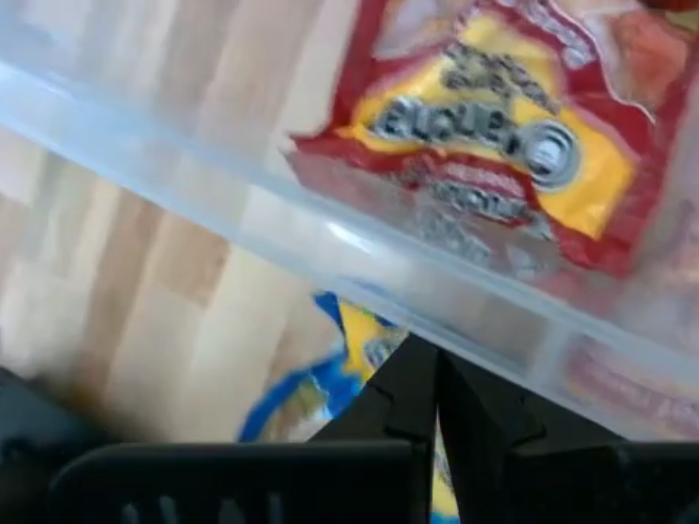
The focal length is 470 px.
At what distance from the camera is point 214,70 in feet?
0.755

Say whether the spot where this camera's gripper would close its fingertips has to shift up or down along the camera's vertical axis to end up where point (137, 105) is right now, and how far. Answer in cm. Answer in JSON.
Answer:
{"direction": "up", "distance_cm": 9.7}

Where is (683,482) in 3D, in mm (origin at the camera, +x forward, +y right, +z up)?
(33, 25, -17)

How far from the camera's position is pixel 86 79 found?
24.7cm

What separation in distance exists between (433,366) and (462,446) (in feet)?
0.047

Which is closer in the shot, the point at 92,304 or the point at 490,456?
the point at 490,456

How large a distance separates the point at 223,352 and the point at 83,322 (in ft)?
0.267

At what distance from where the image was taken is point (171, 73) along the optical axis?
236 mm

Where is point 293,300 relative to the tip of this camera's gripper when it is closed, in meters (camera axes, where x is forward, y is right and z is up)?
(0.114, -0.045, 0.002)

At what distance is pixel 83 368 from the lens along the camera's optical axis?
257mm

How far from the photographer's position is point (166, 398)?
9.57 inches

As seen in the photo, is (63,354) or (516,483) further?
(63,354)

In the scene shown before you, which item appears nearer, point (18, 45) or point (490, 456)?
point (490, 456)

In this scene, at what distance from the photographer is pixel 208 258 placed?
0.234 metres

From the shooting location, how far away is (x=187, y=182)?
23.6 centimetres

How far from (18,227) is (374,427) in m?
0.268

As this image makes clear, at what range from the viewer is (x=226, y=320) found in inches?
9.13

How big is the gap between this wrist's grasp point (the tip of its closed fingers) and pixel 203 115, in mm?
179

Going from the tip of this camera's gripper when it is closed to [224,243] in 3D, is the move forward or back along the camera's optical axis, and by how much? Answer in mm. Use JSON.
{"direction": "forward", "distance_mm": 123}

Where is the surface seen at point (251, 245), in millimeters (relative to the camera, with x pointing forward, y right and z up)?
(227, -46, 8)

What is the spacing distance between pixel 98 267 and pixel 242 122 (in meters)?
0.106

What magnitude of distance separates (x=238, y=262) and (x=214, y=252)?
1.3 cm

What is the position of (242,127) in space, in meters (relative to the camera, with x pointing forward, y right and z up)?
(0.228, -0.050, 0.064)

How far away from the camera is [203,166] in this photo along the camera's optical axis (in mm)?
234

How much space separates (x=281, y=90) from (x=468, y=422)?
187 millimetres
